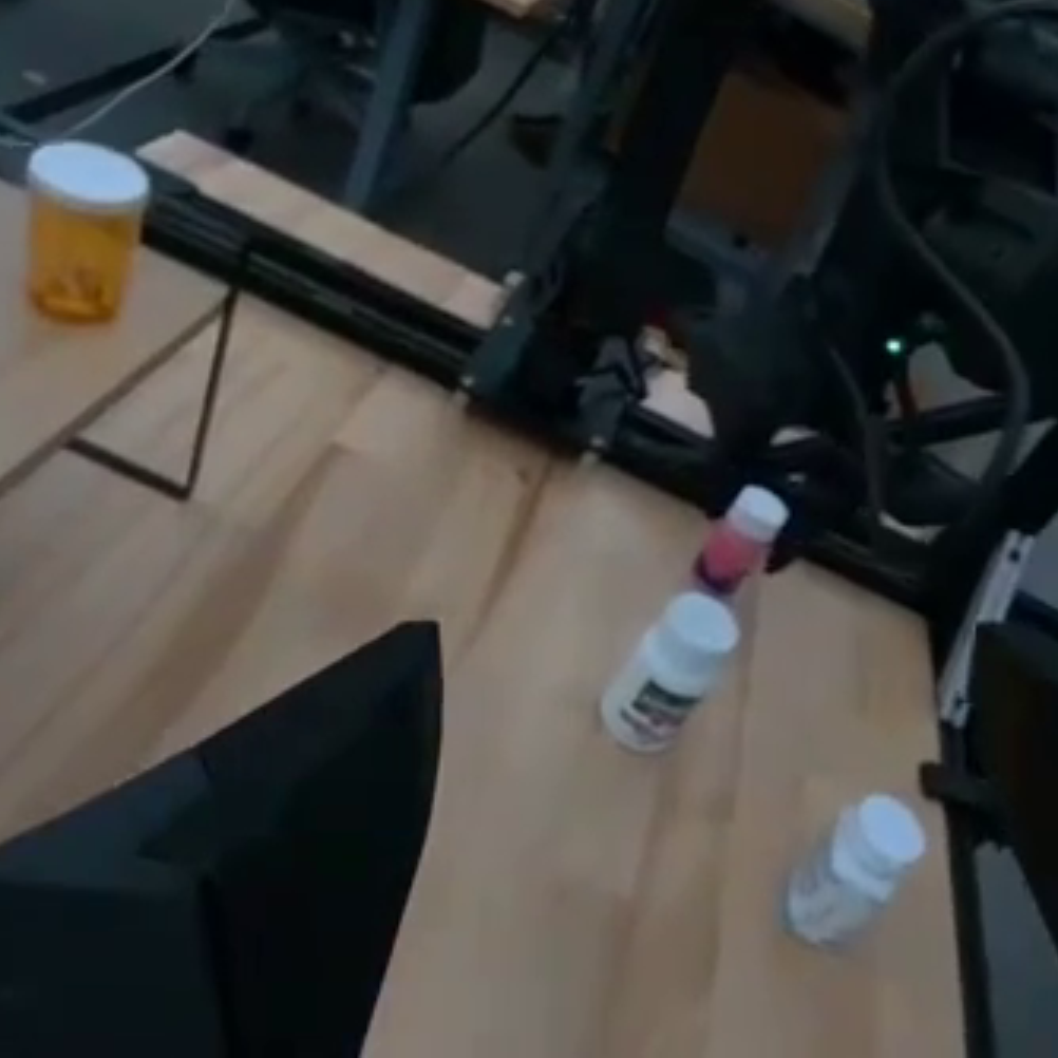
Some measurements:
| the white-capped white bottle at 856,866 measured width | 4.2cm |
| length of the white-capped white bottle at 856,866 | 9.4cm |
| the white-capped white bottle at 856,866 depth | 52.6cm |
